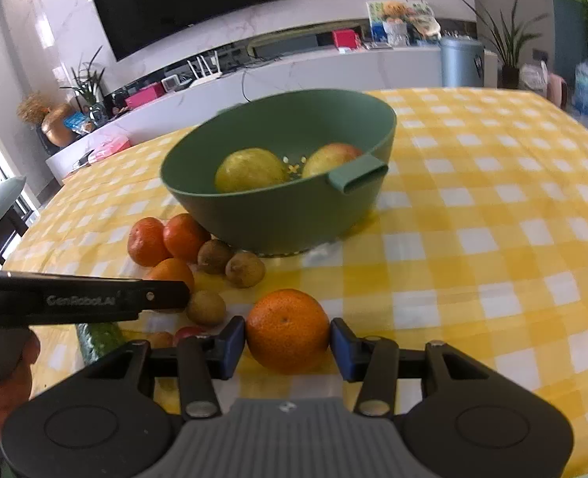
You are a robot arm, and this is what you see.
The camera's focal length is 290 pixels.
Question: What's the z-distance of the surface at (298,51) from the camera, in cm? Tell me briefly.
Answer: The range from the camera to the surface at (298,51) is 159 cm.

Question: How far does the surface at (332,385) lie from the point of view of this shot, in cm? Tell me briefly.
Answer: The distance from the camera to the surface at (332,385) is 16 cm.

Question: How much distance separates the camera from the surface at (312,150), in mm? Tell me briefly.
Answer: The distance from the camera to the surface at (312,150) is 316 mm.

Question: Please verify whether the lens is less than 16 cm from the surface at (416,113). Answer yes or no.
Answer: no

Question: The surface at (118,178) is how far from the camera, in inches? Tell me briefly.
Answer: The surface at (118,178) has a depth from the camera of 19 in.

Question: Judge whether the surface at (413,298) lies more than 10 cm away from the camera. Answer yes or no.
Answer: yes

